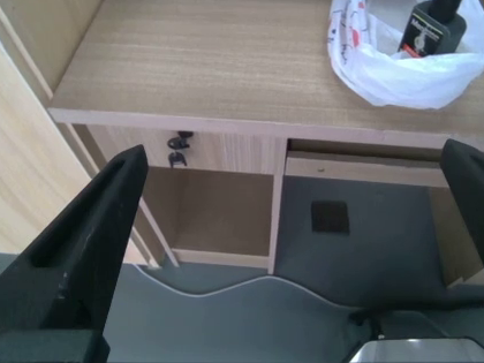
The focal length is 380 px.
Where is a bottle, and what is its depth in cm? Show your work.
Pixel: (437, 25)
Opposite edges: (413, 11), (465, 30)
Size in pixels = sqrt((465 - 413)^2 + (30 - 11)^2) = 55 px
Actual size ≈ 6.2 cm
Distance = focal length * actual size / size in pixels = 380 * 6.2 / 55 = 42.8 cm
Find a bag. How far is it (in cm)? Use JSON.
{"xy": [393, 78], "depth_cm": 43.3}
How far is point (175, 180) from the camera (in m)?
0.955
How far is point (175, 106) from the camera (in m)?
0.483
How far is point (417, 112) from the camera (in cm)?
48.7
